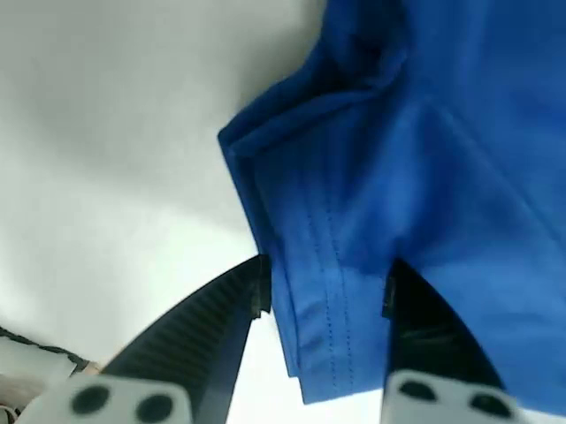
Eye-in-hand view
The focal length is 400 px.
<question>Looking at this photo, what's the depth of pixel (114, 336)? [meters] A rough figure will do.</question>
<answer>About 0.18m.</answer>
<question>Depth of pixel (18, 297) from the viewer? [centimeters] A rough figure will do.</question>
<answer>Maybe 18cm.</answer>
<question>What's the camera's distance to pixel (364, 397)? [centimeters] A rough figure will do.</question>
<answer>17cm.</answer>
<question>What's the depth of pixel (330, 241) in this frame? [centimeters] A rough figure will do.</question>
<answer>Somewhere near 13cm.</answer>
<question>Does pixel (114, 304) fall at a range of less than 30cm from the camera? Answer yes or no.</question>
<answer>Yes</answer>
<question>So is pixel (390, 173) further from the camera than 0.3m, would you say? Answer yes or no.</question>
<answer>No</answer>
